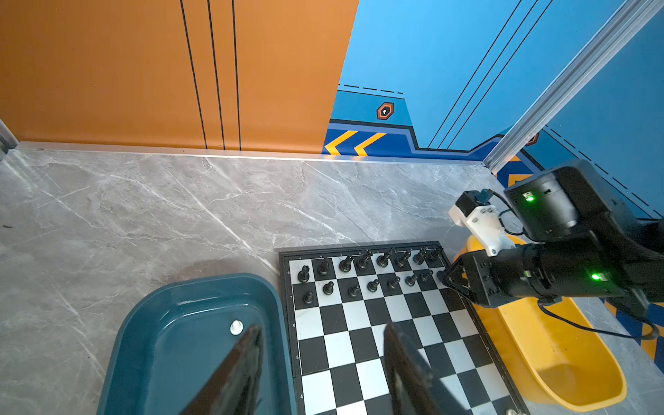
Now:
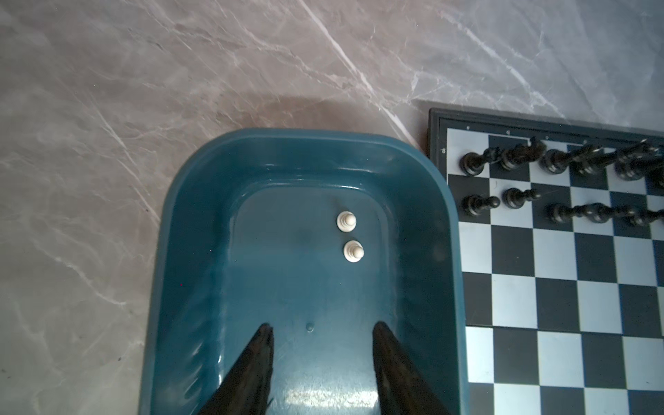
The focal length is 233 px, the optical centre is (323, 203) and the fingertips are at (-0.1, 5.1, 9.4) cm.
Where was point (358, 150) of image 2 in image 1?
[235, 283]
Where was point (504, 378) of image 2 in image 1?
[340, 401]
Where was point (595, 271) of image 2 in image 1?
[379, 319]
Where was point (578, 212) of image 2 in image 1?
[363, 289]
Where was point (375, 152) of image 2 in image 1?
[243, 282]
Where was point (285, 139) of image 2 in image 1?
[189, 285]
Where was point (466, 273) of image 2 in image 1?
[308, 339]
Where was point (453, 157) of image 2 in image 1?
[294, 274]
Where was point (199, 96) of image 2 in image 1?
[139, 271]
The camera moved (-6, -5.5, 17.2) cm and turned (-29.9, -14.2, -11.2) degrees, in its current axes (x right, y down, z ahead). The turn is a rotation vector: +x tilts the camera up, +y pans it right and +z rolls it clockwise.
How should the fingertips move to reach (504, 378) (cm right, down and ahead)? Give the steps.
Match in image 1: (340, 401)
Lens distortion: small
Corrected for the turn = (340, 401) rotated by (29.9, 14.2, 11.2) degrees = (369, 253)
Shift in x = 369 - 504 = -135 px
Pixels from centre = 369 - 323 = 46 px
Depth = (focal length · move right - pixels from centre · move ahead) / shift = (233 · (-6) - 46 · 17.2) / (-135) = (-1398 - 791.2) / (-135) = -2189.2 / (-135) = 16.2 cm
Right of the camera ≈ 12.6 cm
Down from the camera ≈ 11.4 cm
From the fingertips = (right, down, depth) - fingertips = (12.6, 11.4, 16.2) - (-0.1, 5.1, 9.4) = (12.7, 6.3, 6.8) cm
Between the fingers? no
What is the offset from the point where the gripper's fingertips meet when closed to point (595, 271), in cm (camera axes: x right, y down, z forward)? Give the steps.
Match in image 1: (379, 319)
Lens distortion: small
Corrected for the turn = (379, 319) rotated by (29.9, 14.2, 11.2) degrees = (423, 206)
Shift in x = 423 - 595 = -172 px
Pixels from centre = 423 - 323 = 100 px
Depth = (focal length · move right - pixels from centre · move ahead) / shift = (233 · (-6) - 100 · 17.2) / (-172) = (-1398 - 1720) / (-172) = -3118 / (-172) = 18.1 cm
Right of the camera ≈ 21.2 cm
Down from the camera ≈ 5.0 cm
From the fingertips = (right, down, depth) - fingertips = (21.2, 5.0, 18.1) - (-0.1, 5.1, 9.4) = (21.3, -0.1, 8.7) cm
Between the fingers? no
